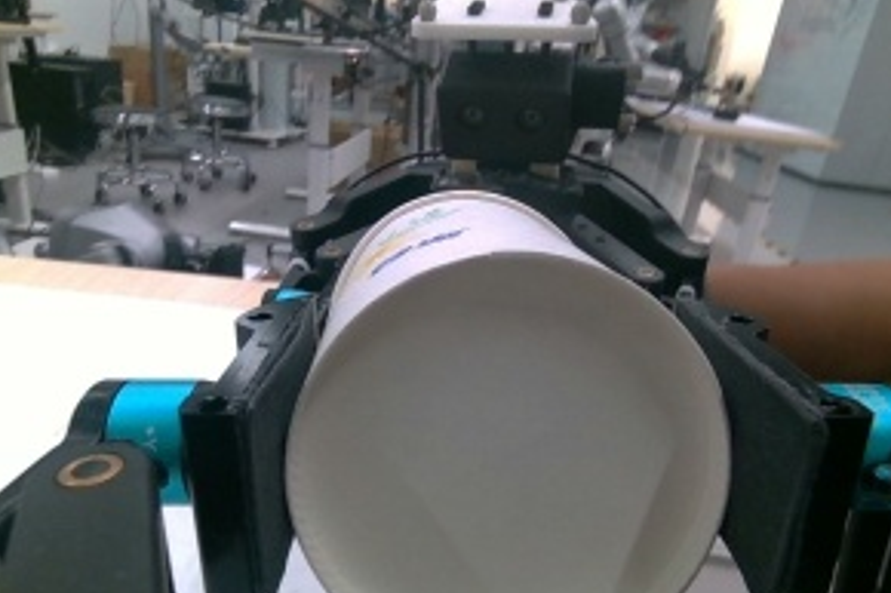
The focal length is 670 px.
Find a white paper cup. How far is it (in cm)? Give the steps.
Position in the image: (508, 434)
Edge pixels: (327, 330), (681, 590)
Size in pixels = sqrt((681 - 327)**2 + (590 - 330)**2) = 439 px
Physical size ~ 5.6 cm
Distance = focal length * physical size / size in pixels = 670 * 5.6 / 439 = 8.5 cm
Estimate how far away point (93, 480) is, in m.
0.067
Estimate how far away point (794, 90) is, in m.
4.619
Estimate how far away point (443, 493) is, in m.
0.084
